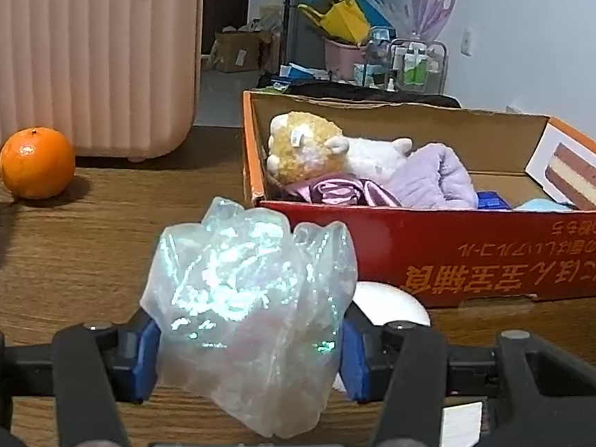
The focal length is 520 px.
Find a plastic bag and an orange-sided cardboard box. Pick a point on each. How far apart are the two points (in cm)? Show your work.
Plastic bag: at (248, 300), depth ≈ 11.6 cm
Orange-sided cardboard box: at (442, 256), depth ≈ 27.8 cm
Offset in the image plane ≈ 11.0 cm
Depth offset = 27.8 − 11.6 = 16.2 cm
Total distance = √(offset in the image plane² + depth offset²) = √(11.0² + 16.2²) = 19.6 cm
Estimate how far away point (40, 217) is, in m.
0.37
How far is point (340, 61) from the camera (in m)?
2.65
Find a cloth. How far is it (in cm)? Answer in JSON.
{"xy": [430, 181], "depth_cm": 32.6}
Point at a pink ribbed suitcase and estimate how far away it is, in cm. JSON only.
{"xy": [54, 10], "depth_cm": 39.9}
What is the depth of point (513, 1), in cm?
143.1
